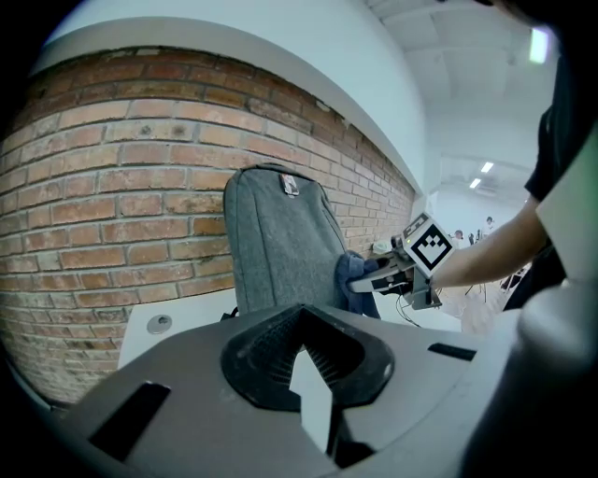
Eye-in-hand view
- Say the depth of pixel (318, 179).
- About 524 mm.
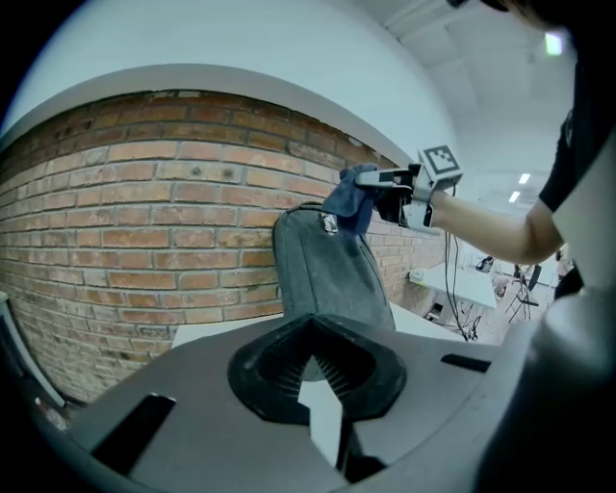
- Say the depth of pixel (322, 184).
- About 485 mm.
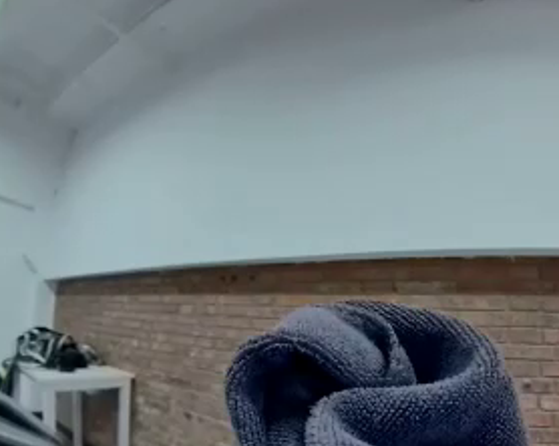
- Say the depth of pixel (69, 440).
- About 1853 mm.
